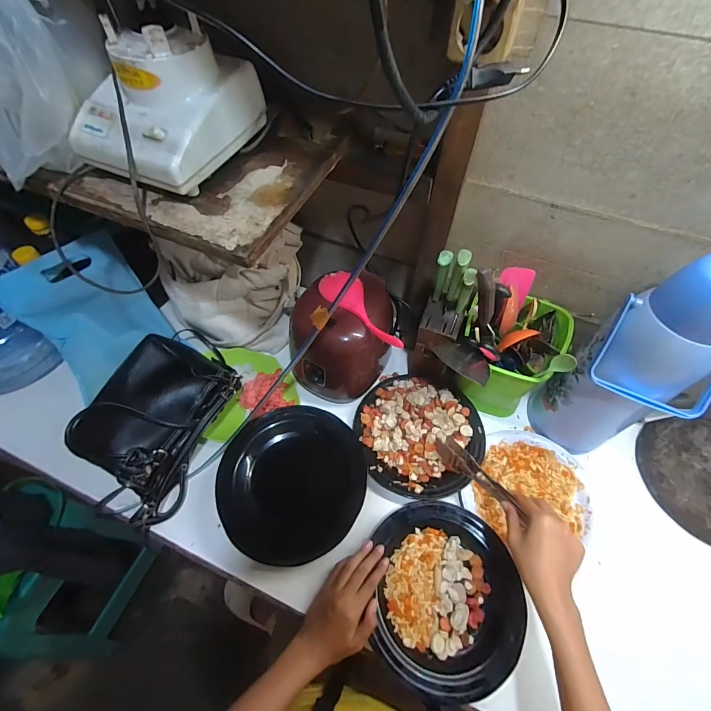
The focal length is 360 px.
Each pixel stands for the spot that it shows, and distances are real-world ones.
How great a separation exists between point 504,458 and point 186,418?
53.6 cm

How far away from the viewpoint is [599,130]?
16.11 inches

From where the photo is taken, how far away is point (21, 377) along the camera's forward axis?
68.0 cm

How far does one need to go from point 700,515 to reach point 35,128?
1.01 m

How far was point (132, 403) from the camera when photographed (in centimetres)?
56.6

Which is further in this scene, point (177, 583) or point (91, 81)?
point (177, 583)

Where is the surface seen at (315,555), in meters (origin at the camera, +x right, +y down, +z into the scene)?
(-0.058, 0.289, 0.526)

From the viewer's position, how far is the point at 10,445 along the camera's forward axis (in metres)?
0.66

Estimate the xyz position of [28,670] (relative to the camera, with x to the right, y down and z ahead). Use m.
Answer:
(-0.995, 0.959, 1.120)

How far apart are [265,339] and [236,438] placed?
0.736 ft

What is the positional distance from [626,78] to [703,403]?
1.269ft

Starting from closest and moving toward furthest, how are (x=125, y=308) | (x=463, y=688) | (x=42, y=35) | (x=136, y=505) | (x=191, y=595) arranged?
1. (x=42, y=35)
2. (x=463, y=688)
3. (x=136, y=505)
4. (x=125, y=308)
5. (x=191, y=595)

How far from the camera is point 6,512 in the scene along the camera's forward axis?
76.7 cm

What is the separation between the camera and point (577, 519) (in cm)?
58.1

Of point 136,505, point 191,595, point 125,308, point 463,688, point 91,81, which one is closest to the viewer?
point 91,81

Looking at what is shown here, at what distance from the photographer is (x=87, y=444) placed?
0.55m

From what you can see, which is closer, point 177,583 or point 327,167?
point 327,167

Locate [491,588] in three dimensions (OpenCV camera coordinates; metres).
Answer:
(0.193, 0.330, 0.516)

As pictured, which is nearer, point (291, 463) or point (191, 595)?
point (291, 463)

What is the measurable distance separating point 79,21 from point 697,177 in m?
0.71

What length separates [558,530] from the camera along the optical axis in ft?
1.39

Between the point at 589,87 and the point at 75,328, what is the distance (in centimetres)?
82.3

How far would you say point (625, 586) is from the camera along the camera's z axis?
0.61m
